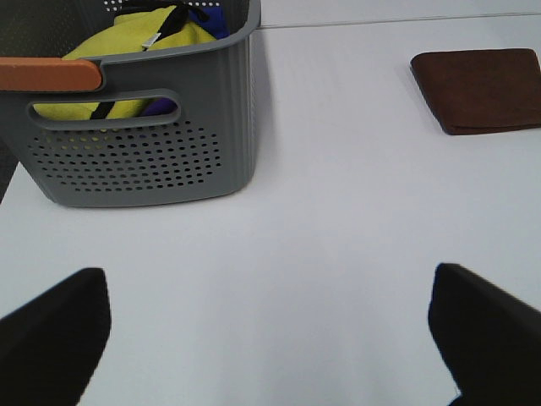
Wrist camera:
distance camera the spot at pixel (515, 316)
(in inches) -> 3 in
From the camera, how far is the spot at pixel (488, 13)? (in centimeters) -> 66 cm
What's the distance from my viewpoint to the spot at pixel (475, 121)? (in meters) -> 0.49 m
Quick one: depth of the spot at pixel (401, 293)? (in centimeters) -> 37 cm
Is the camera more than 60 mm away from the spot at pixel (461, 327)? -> yes
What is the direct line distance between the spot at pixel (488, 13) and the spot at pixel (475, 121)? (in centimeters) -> 28 cm
